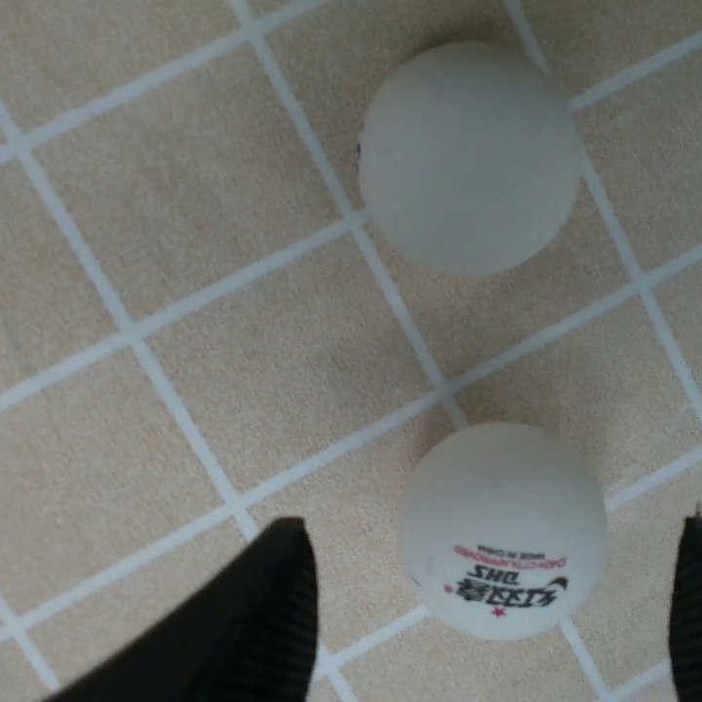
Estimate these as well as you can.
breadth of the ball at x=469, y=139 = 4 cm
